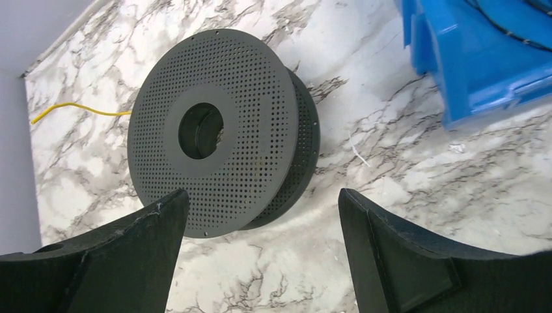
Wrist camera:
- Which is the more faraway one, point (272, 174) or point (120, 242)?
- Point (272, 174)
- Out of point (323, 67) and point (511, 143), which is closer in?
- Point (511, 143)
- Quick one: depth of point (316, 163)? (in cm)
- 28.2 cm
- Under 20 cm from the camera, point (388, 42)? Yes or no?
- No
